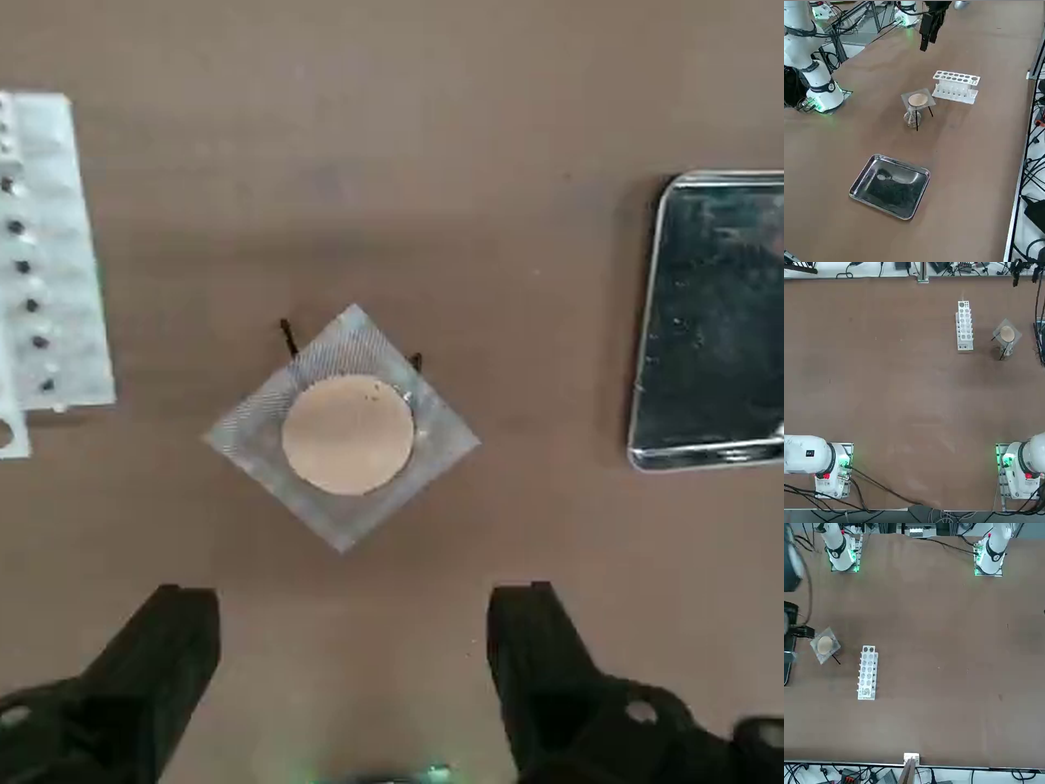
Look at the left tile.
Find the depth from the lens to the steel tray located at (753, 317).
About 55.9 cm

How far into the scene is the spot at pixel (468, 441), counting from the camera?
About 41.7 cm

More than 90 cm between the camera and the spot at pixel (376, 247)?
Nope

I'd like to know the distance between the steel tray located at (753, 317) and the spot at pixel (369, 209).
About 35.7 cm

